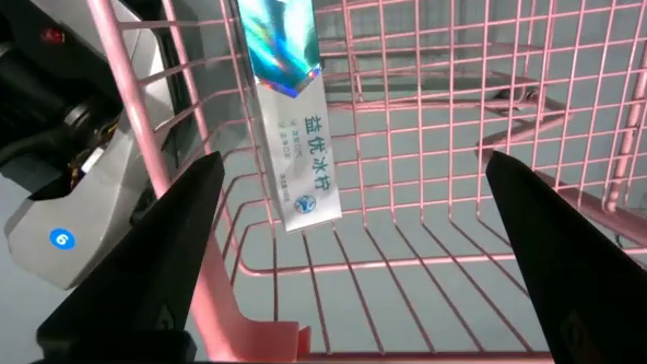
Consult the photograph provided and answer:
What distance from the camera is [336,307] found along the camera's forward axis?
3.639ft

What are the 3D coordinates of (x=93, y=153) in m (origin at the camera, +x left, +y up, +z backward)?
(0.478, 0.058, -0.735)

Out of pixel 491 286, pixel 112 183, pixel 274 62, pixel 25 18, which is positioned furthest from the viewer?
pixel 491 286

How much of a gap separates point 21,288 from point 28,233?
1.615 feet

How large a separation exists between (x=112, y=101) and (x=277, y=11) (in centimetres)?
59.9

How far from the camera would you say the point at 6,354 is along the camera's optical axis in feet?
3.895

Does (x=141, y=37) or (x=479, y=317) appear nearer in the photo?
(x=141, y=37)

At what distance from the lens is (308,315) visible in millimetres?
1115

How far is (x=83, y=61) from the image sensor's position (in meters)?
0.596

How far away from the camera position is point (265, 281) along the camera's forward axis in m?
1.064

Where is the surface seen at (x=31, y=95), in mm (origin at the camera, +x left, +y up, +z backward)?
(529, 156, -641)

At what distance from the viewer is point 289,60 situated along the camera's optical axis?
0.681 feet

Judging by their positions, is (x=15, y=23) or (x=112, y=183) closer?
(x=15, y=23)

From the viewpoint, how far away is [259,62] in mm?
202

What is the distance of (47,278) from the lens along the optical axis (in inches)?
30.92

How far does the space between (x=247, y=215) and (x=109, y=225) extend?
308mm

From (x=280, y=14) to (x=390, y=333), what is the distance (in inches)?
45.95

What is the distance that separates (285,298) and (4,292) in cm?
84.2

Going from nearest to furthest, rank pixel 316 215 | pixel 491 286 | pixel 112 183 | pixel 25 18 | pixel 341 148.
pixel 316 215 < pixel 25 18 < pixel 112 183 < pixel 341 148 < pixel 491 286

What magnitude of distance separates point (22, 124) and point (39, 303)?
710mm

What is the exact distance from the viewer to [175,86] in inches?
25.39

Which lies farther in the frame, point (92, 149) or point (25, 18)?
point (92, 149)

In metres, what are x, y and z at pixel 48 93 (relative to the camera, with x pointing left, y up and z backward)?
(0.503, 0.162, -0.648)
